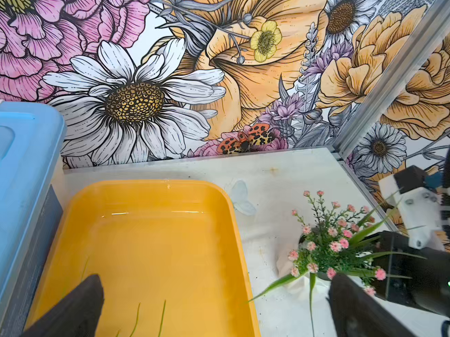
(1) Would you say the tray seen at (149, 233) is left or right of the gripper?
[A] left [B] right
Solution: A
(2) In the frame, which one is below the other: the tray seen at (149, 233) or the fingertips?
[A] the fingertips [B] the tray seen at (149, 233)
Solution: A
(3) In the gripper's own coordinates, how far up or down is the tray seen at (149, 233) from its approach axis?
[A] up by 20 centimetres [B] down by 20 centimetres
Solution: B
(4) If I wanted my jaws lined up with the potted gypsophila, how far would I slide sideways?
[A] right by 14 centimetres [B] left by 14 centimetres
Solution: A
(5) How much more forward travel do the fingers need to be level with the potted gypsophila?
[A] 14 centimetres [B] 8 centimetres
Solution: A
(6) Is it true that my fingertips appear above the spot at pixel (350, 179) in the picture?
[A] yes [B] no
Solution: B
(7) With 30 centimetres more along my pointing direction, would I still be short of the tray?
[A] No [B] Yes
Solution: A
